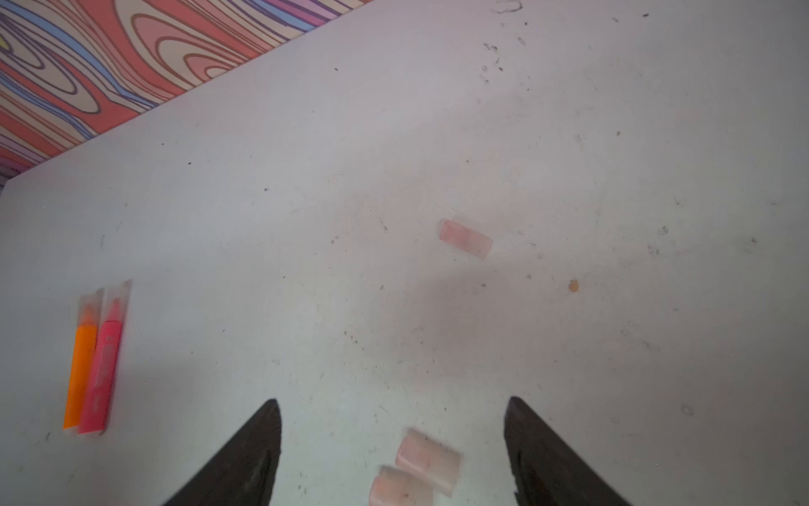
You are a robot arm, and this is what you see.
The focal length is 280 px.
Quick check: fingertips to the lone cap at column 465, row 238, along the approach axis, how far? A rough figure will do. Roughly 0.14 m.
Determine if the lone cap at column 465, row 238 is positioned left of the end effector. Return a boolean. False
